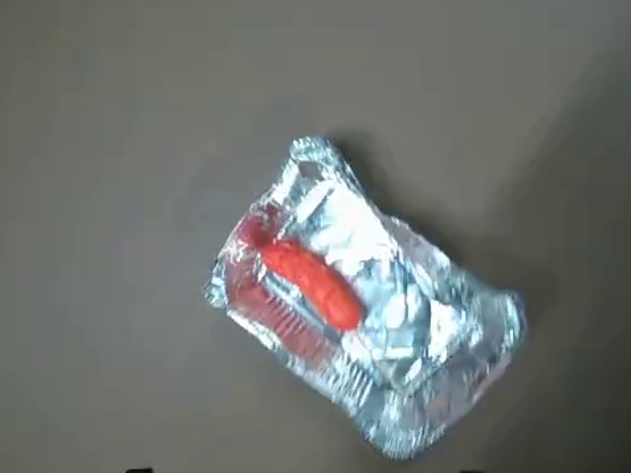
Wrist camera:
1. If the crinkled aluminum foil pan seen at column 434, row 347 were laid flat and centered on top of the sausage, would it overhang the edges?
yes
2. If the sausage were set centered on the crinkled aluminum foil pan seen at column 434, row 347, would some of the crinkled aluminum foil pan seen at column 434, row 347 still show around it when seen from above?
yes
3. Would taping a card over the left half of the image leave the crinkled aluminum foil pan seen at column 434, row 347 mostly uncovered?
yes
